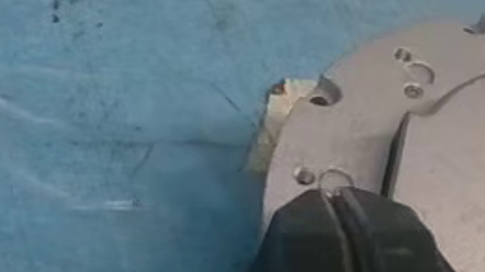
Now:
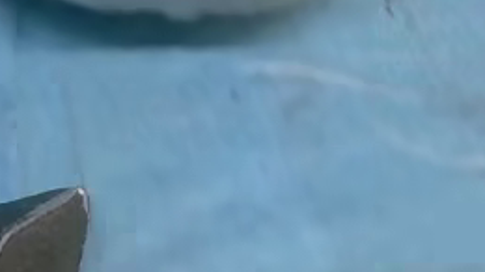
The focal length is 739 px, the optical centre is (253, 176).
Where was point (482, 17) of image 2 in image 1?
[166, 39]
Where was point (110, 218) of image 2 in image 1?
out of view
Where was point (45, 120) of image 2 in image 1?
out of view
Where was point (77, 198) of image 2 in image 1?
moved
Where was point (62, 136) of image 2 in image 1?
out of view
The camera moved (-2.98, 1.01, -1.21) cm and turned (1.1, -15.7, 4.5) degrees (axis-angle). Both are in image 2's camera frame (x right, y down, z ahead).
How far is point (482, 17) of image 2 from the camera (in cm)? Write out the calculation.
Same point in image 1: (166, 39)
Lens distortion: small
Without the rotation = (166, 39) rotated by (-1.1, 15.7, -4.5) degrees = (360, 52)
Parallax in x = 360 - 482 = -122 px
Pixels from centre = 360 - 253 = 107 px
Depth = (focal length · move right - pixels from centre · move ahead) / parallax = (739 · (-2.98) - 107 · (-1.21)) / (-122) = (-2202.22 - (-129.47)) / (-122) = -2072.75 / (-122) = 17.0 cm
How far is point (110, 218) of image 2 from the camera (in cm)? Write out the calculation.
Same point in image 1: out of view, so can't triangulate
Depth by eye ≈ 10.9 cm
